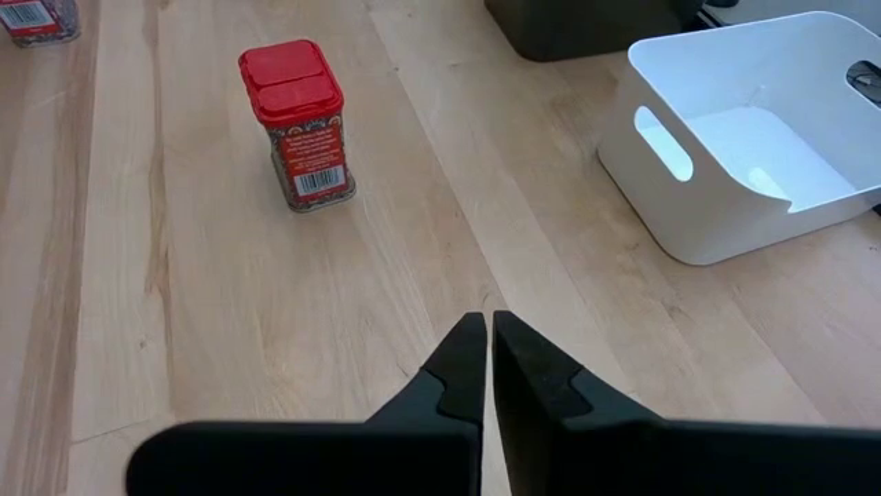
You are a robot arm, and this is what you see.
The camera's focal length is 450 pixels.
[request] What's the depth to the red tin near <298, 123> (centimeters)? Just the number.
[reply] 23.9
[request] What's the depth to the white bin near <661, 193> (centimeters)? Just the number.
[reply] 28.4
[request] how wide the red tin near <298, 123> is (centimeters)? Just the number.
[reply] 4.1
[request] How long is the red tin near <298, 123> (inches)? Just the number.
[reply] 3.9
